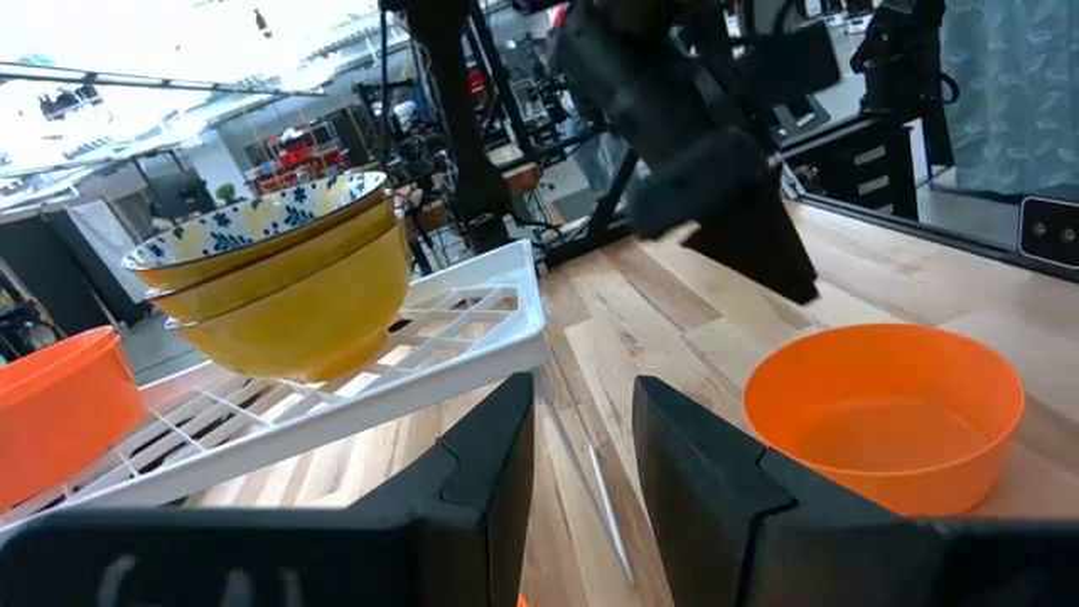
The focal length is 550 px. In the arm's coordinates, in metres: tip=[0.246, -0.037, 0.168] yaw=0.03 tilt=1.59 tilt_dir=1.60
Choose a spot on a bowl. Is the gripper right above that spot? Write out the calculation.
Bowl: pixel (885, 402)
Spot straight below the gripper: below the image
Error right in the image ≈ 0.140 m
Error up in the image ≈ 0.184 m
Image right, in the arm's axes = (cos(yaw), sin(yaw)) = (cos(0.03), sin(0.03)) = (1.000, 0.030)
Image up, in the arm's axes = (-sin(yaw), cos(yaw)) = (-0.030, 1.000)
Move = error right × image right + error up × image up = 0.140 × (1.000, 0.030) + 0.184 × (-0.030, 1.000) = (0.134, 0.188) m
Target = tip + move = (0.246, -0.037) + (0.134, 0.188) = (0.380, 0.151) m
Distance to move = √(0.134² + 0.188²) = 0.231 m
Lined up (within 0.02 m)? 0.231 ≥ 0.02, so no
